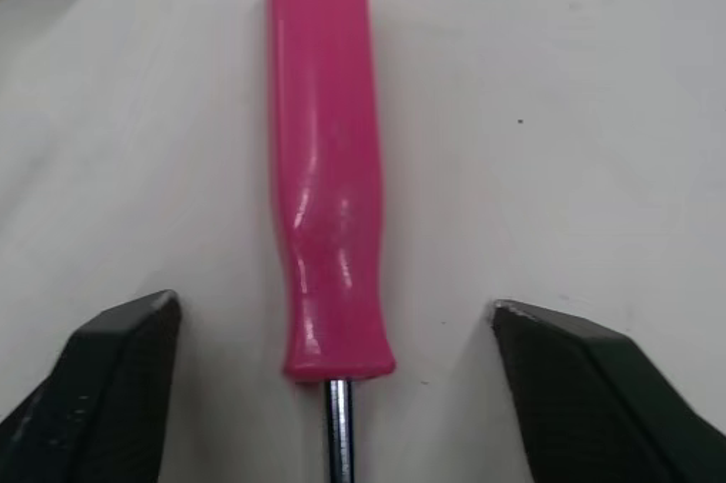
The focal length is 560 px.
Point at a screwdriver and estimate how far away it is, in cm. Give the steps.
Pixel: (324, 143)
Edge pixels: (285, 273), (378, 267)
Size in the image = sqrt((378 - 285)**2 + (273 - 267)**2) = 93 px
Actual size ~ 1.6 cm
Depth = focal length * actual size / size in the image = 560 * 1.6 / 93 = 9.6 cm
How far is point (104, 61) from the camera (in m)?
0.121
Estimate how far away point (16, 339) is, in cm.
10.3
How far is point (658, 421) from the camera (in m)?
0.062
